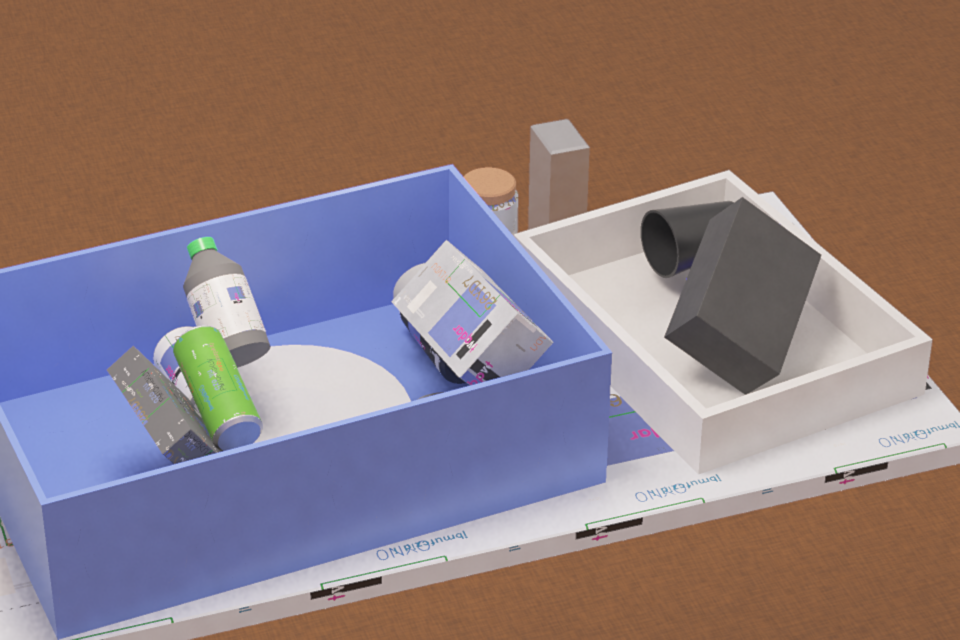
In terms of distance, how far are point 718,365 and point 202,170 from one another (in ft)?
7.73

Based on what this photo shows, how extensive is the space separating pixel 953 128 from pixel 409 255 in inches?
97.03

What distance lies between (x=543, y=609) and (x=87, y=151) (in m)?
1.62

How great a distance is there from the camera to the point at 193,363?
2492 millimetres

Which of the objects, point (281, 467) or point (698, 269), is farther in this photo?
point (698, 269)

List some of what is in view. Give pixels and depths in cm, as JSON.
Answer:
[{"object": "box", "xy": [743, 296], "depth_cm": 270.3}]

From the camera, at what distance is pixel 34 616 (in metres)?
2.43

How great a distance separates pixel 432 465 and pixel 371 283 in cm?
40.7

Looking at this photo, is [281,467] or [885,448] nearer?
[281,467]

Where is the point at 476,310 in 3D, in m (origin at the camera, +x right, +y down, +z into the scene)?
(-0.004, -0.010, 2.534)

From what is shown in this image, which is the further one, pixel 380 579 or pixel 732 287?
pixel 732 287

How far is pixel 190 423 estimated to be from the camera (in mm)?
2438

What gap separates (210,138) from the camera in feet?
16.40

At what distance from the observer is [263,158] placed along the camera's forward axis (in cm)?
493.6

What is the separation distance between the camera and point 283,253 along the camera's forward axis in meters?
2.77

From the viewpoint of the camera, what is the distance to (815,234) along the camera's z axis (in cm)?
472.4

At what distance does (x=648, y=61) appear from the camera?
5.27 m

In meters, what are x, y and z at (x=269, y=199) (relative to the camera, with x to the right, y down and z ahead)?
(-0.411, -0.235, 4.811)
